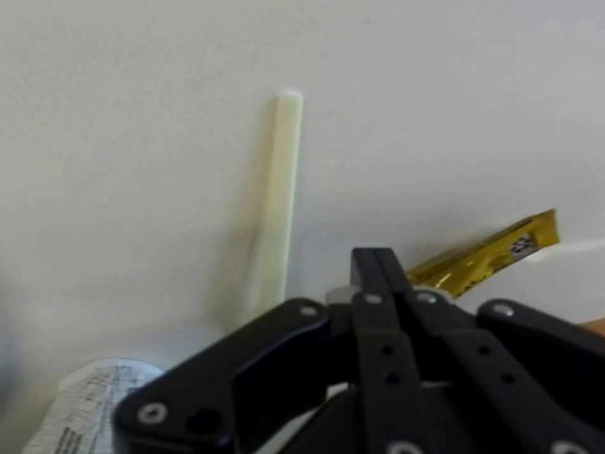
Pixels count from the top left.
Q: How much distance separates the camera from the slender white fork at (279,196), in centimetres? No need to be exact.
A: 19 cm
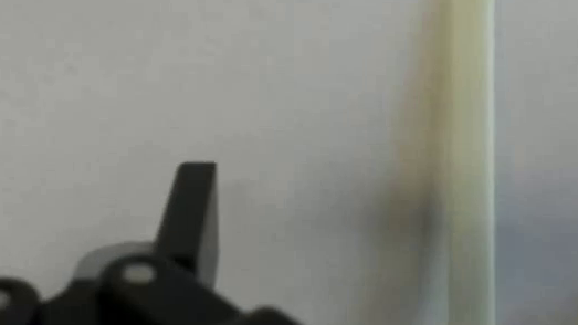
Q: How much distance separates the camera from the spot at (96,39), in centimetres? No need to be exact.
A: 17 cm
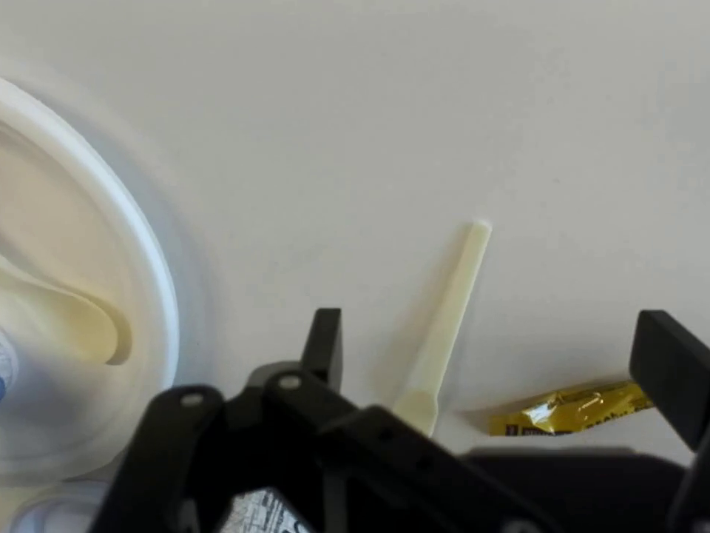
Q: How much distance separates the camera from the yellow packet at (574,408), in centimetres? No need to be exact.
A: 27 cm
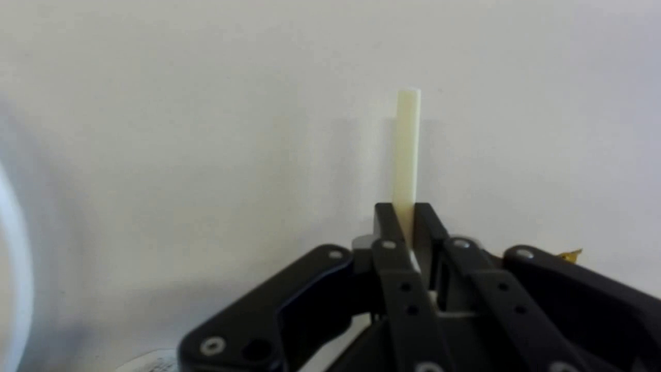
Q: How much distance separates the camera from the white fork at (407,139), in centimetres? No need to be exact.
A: 16 cm
